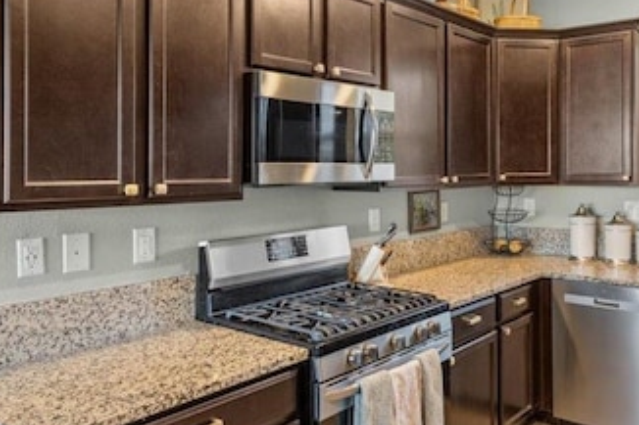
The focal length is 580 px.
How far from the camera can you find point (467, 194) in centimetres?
387

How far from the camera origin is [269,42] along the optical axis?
2.25m

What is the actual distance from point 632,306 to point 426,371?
4.50ft

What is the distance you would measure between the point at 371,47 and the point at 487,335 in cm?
152

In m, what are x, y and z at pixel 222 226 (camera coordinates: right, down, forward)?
(-0.39, 0.05, 2.55)

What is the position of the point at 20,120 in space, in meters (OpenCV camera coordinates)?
(-0.79, -0.26, 1.71)

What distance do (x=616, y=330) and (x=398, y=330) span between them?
58.5 inches

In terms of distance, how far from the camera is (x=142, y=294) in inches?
90.3

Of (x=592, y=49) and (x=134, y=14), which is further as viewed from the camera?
(x=592, y=49)

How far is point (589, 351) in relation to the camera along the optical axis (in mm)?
3127

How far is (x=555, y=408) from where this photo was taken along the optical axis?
3.31m

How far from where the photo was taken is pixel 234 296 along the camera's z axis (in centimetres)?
248

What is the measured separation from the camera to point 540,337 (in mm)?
3292

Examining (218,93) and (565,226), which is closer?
(218,93)

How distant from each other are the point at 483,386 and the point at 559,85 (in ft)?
6.30

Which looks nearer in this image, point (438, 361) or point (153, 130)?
point (153, 130)

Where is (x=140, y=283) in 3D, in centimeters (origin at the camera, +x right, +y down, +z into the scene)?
(-64, 25, 230)

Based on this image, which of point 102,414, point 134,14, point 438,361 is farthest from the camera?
point 438,361

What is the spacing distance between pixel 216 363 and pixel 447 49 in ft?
6.97

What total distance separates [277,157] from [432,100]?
121 centimetres

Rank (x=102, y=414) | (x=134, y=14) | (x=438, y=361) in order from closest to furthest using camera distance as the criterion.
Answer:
(x=102, y=414)
(x=134, y=14)
(x=438, y=361)

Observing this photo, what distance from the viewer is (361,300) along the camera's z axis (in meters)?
2.53

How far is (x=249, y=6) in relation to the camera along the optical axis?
7.17 ft
